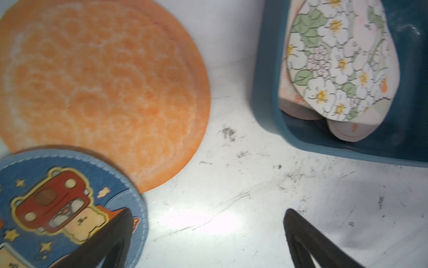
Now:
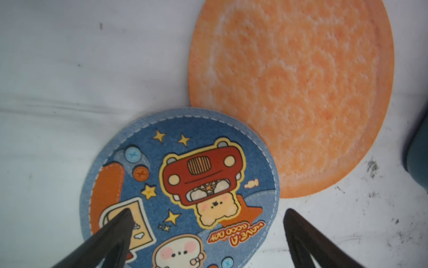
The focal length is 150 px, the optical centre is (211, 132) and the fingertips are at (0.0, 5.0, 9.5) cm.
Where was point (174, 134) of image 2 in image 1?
[9, 181]
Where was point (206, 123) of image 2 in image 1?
[31, 162]
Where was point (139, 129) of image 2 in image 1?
out of view
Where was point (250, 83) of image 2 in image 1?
[61, 115]
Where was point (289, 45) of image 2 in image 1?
[84, 72]
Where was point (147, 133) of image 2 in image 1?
out of view
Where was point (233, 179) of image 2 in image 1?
[83, 195]
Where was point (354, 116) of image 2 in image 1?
[181, 101]
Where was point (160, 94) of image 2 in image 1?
out of view
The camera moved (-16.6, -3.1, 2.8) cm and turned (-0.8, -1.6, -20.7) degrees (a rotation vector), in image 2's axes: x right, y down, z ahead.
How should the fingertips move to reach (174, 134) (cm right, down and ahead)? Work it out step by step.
Match in image 1: (9, 181)
Lens distortion: small
With the camera's turn undone = (9, 181) rotated by (0.8, 1.6, 20.7) degrees = (17, 106)
Parallax in x = 17 − 174 = -157 px
Pixels from centre = 17 − 211 = -194 px
Depth = (focal length × move right − pixels from centre × move ahead) / parallax = (150 × (-16.6) − (-194) × 2.8) / (-157) = (-2490 − (-543.2)) / (-157) = -1946.8 / (-157) = 12.4 cm
Right of the camera = (x − centre x) × depth / focal length = (174 − 211) × 12.4 / 150 = -3.1 cm
Down from the camera = (y − centre y) × depth / focal length = (134 − 132) × 12.4 / 150 = 0.2 cm
Offset = (right, down, depth) − fingertips = (-3.1, 0.2, 12.4) − (0.0, 5.0, 9.5) = (-3.1, -4.8, 2.9) cm
Between the fingers? no
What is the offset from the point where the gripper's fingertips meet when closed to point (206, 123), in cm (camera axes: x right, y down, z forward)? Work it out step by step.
Match in image 1: (31, 162)
Lens distortion: small
With the camera's turn undone = (31, 162) rotated by (0.8, 1.6, 20.7) degrees = (42, 96)
Parallax in x = 42 − 206 = -164 px
Pixels from centre = 42 − 211 = -169 px
Depth = (focal length × move right − pixels from centre × move ahead) / parallax = (150 × (-16.6) − (-169) × 2.8) / (-164) = (-2490 − (-473.2)) / (-164) = -2016.8 / (-164) = 12.3 cm
Right of the camera = (x − centre x) × depth / focal length = (206 − 211) × 12.3 / 150 = -0.4 cm
Down from the camera = (y − centre y) × depth / focal length = (123 − 132) × 12.3 / 150 = -0.7 cm
Offset = (right, down, depth) − fingertips = (-0.4, -0.7, 12.3) − (0.0, 5.0, 9.5) = (-0.4, -5.7, 2.8) cm
Between the fingers? no
